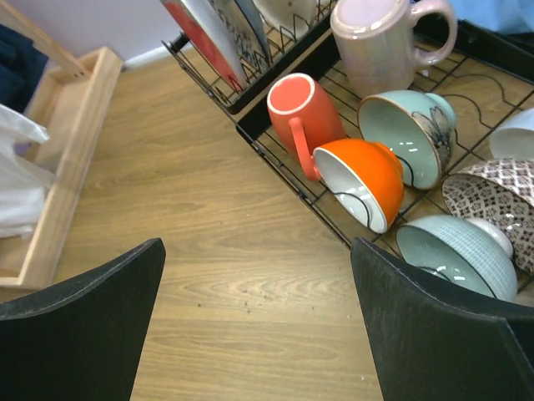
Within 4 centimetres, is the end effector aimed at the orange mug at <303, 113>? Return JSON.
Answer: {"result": false}
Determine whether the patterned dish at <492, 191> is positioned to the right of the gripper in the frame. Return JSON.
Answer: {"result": true}
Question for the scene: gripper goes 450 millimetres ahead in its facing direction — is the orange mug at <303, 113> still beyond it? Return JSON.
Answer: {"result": false}
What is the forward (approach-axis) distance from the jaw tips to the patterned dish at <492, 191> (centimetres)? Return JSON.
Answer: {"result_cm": 10.4}
